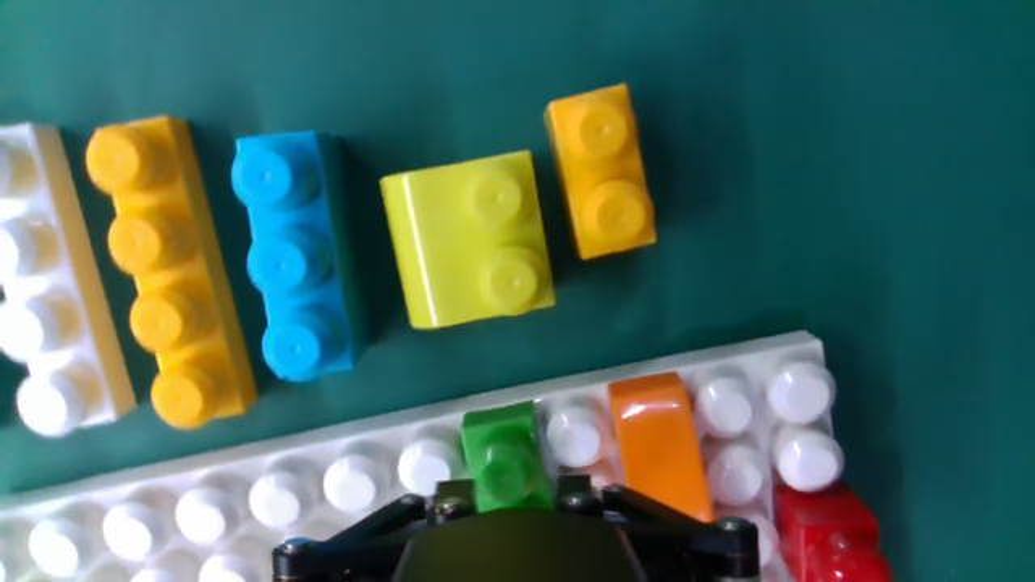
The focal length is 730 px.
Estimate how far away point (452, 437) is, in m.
0.322
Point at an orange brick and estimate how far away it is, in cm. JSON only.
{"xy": [652, 413], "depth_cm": 30.4}
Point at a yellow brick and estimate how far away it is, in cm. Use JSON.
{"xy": [141, 164], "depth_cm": 28.4}
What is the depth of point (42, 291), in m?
0.306
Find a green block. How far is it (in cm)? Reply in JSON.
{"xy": [502, 437], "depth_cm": 30.1}
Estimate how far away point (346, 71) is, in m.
0.317
